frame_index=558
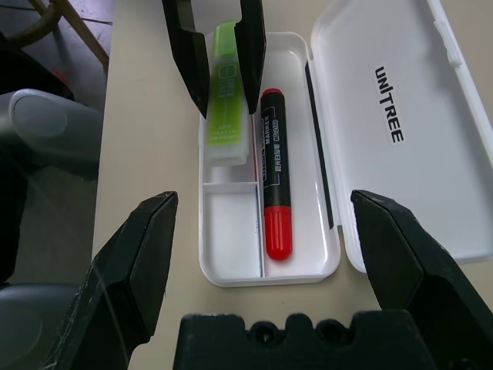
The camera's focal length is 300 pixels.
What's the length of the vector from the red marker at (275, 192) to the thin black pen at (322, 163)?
4.3 centimeters.

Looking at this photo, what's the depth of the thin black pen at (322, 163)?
21.1 centimeters.

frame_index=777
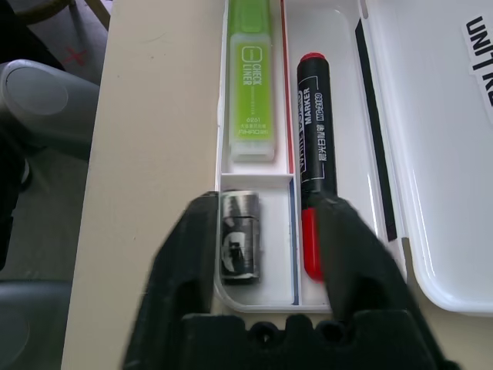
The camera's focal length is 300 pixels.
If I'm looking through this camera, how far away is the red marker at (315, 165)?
14.9 centimeters.

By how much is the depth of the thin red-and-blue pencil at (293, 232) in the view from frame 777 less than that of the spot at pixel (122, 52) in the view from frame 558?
9.9 centimeters.

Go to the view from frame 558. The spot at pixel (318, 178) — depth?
20.9 centimeters.

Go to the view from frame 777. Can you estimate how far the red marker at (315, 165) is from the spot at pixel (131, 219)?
9.6 centimeters.

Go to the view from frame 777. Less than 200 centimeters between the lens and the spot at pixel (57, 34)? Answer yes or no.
Yes.

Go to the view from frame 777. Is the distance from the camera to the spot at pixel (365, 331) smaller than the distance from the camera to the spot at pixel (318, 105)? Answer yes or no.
Yes.

